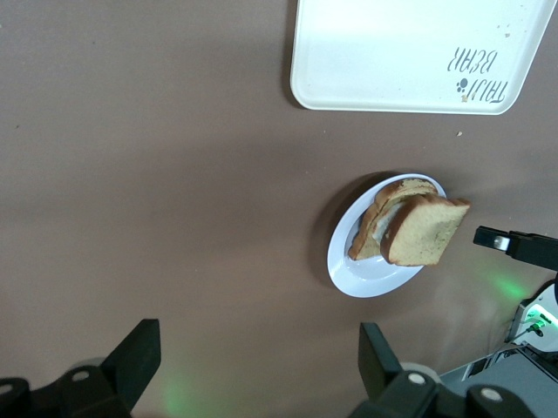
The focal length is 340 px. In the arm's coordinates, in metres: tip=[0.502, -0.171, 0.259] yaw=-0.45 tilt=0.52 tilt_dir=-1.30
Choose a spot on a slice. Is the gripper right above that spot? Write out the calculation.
Slice: pixel (419, 232)
Spot straight below the gripper: (188, 169)
Gap right in the image ≈ 0.289 m
Gap up in the image ≈ -0.110 m
Image right, in the arm's axes = (cos(yaw), sin(yaw)) = (cos(-0.45), sin(-0.45)) = (0.900, -0.435)
Image up, in the arm's axes = (-sin(yaw), cos(yaw)) = (0.435, 0.900)
Move = gap right × image right + gap up × image up = 0.289 × (0.900, -0.435) + (-0.110) × (0.435, 0.900) = (0.212, -0.225) m
Goal = tip + move = (0.502, -0.171) + (0.212, -0.225) = (0.714, -0.396) m
Distance to move = √(0.212² + (-0.225)²) = 0.309 m
Lined up (within 0.02 m)? 0.309 ≥ 0.02, so no
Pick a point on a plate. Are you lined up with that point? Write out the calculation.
Plate: pixel (380, 56)
Spot straight below the gripper: (188, 169)
Gap right in the image ≈ 0.243 m
Gap up in the image ≈ 0.112 m
Image right, in the arm's axes = (cos(yaw), sin(yaw)) = (cos(-0.45), sin(-0.45)) = (0.900, -0.435)
Image up, in the arm's axes = (-sin(yaw), cos(yaw)) = (0.435, 0.900)
Move = gap right × image right + gap up × image up = 0.243 × (0.900, -0.435) + 0.112 × (0.435, 0.900) = (0.267, -0.005) m
Goal = tip + move = (0.502, -0.171) + (0.267, -0.005) = (0.769, -0.176) m
Distance to move = √(0.267² + (-0.005)²) = 0.267 m
Lined up (within 0.02 m)? 0.267 ≥ 0.02, so no
